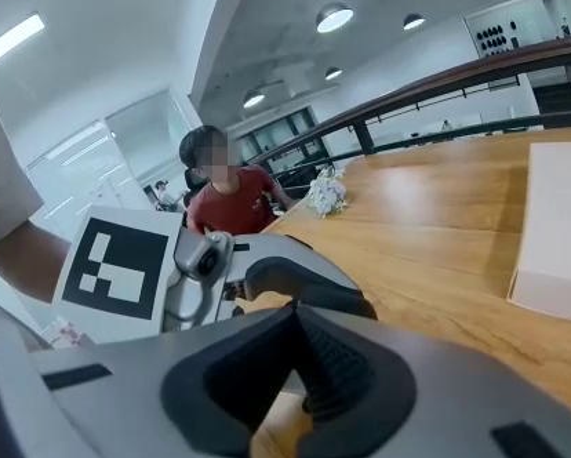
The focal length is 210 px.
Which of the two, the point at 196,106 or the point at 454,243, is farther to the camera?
the point at 196,106

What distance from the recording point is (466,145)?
1.529 ft

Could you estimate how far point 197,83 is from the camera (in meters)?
1.980

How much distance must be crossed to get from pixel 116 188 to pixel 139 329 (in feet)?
8.826

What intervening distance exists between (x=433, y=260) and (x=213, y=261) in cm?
29.7

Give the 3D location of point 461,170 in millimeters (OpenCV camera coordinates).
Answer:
(419, -130, 392)

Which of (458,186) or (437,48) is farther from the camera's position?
(437,48)

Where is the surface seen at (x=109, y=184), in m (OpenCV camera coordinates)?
(-1.999, -0.454, 1.943)

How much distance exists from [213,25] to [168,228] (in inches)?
75.90

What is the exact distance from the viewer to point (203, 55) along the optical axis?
58.96 inches

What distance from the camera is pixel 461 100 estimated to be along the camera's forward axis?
3.201 meters

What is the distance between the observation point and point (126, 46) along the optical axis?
1554mm

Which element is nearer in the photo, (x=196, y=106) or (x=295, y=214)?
(x=295, y=214)

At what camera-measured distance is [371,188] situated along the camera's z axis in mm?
564

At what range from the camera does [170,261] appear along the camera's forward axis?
4.58 inches

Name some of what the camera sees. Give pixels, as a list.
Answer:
- dark railing [512, 65]

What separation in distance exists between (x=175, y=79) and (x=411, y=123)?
544.5 centimetres

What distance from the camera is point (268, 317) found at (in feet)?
0.324
